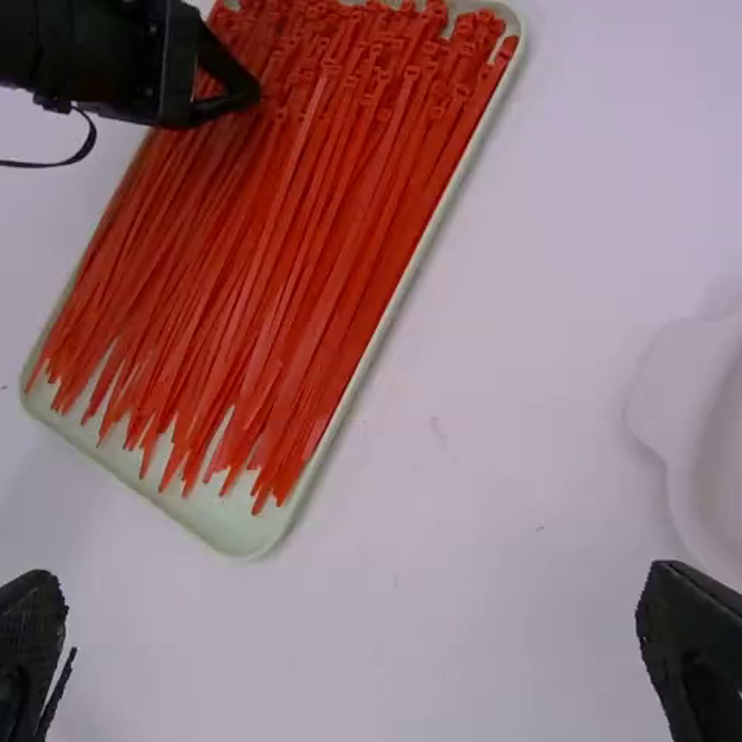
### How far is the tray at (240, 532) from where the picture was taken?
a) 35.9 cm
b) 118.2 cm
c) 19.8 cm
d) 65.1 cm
a

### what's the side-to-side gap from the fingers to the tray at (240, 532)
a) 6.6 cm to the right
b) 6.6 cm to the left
b

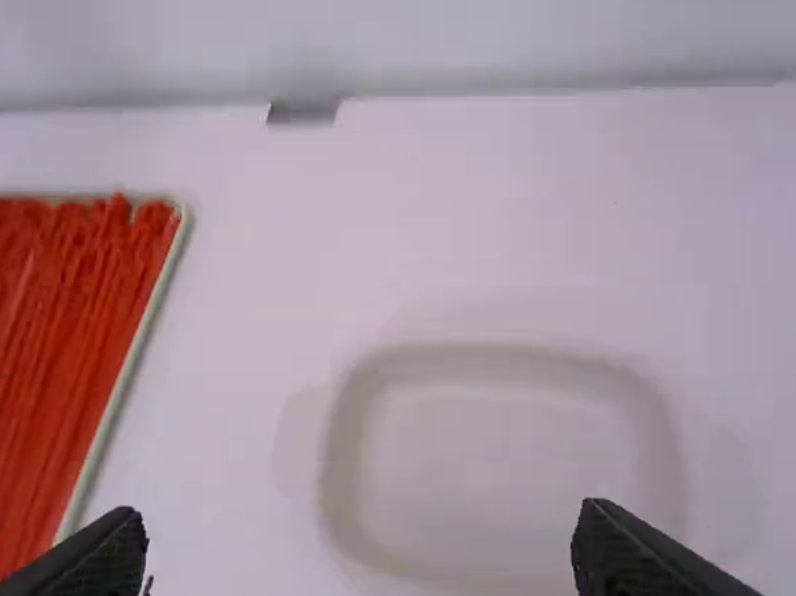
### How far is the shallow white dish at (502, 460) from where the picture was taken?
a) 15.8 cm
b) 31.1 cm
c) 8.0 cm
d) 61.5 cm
b

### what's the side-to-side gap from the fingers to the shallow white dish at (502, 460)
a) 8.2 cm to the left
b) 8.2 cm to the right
b

